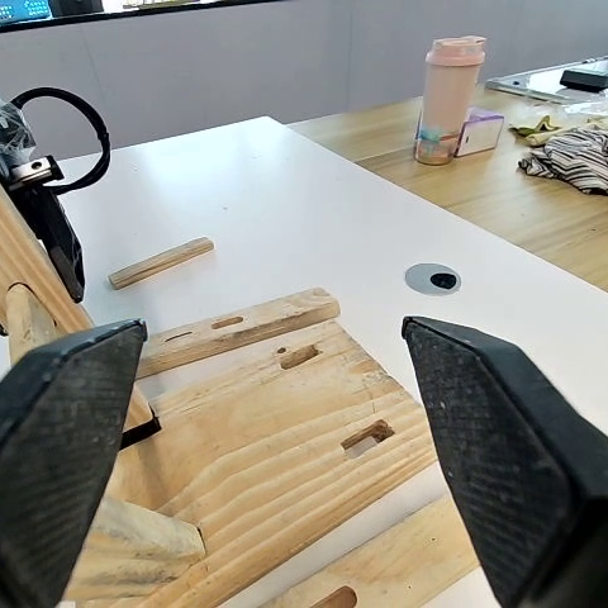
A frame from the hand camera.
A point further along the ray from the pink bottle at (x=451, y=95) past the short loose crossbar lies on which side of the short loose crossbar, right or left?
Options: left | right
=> left
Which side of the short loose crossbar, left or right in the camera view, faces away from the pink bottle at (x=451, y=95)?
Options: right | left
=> left
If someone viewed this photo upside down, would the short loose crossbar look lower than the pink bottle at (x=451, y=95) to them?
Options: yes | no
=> no
